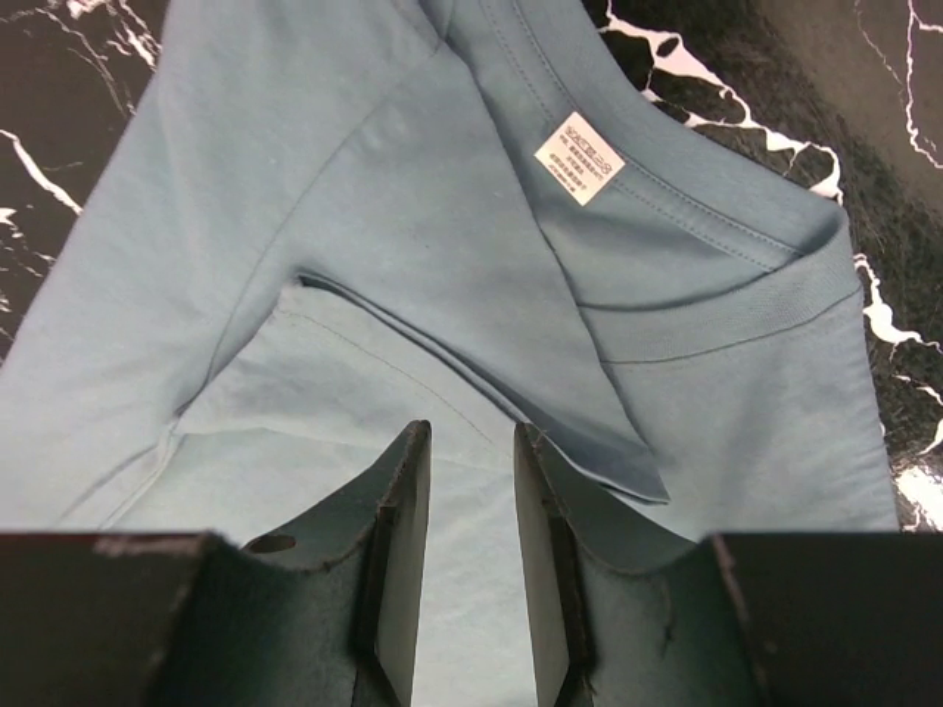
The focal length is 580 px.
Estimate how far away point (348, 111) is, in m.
0.219
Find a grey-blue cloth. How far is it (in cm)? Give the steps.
Position in the image: (326, 251)
Edge pixels: (101, 182), (894, 522)
Apparent size = sqrt((894 - 101)**2 + (522 - 182)**2) = 863 px
Actual size ~ 37.4 cm
Depth = focal length * actual size / apparent size = 580 * 37.4 / 863 = 25.1 cm
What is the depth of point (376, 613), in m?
0.070
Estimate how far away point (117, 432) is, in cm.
32.9
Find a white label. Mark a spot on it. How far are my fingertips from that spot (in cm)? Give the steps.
Where the fingertips would meet: at (470, 435), depth ~ 14.9 cm
White label: at (575, 155), depth ~ 19.6 cm
Forward = object depth - fingertip depth = 19.6 - 14.9 = 4.7 cm
Right of the fingertips ~ 3.5 cm
Down from the fingertips ~ -8.9 cm
Total distance = sqrt(forward**2 + right**2 + down**2) = sqrt(4.7**2 + 3.5**2 + (-8.9)**2) = 10.7 cm
